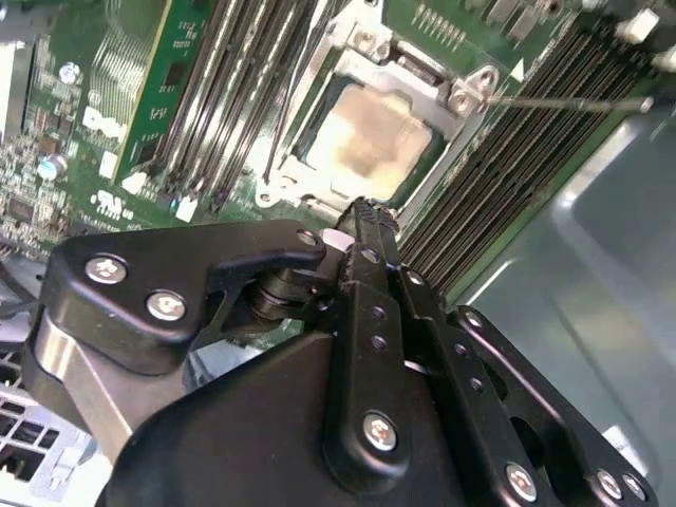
Prompt: Range to the point at (249,141)? Use a full sentence.
Response: The photo places the point at (249,141) at a depth of 18.3 cm.

Prompt: Could you check if the point at (653,274) is closer to the camera than 21 cm? True or false?
Response: True.

Prompt: farther from camera: the point at (358,124) than the point at (462,431)? True or false?
Response: True.

Prompt: Estimate, in the real 3D scene, the distance from the point at (358,124) to the point at (418,75). Reply in plain English.
Response: Straight-line distance, the point at (358,124) to the point at (418,75): 3.0 cm.

Prompt: Who's farther from the camera here, the point at (418,75) or the point at (594,449)? Use a full sentence.
Response: Checking the point at (418,75) against the point at (594,449), the farther from the camera turns out to be the point at (418,75).

Prompt: What's the distance between the point at (653,274) and the point at (594,449)? Use a full sentence.
Response: The point at (653,274) and the point at (594,449) sit about 8.7 cm from each other.

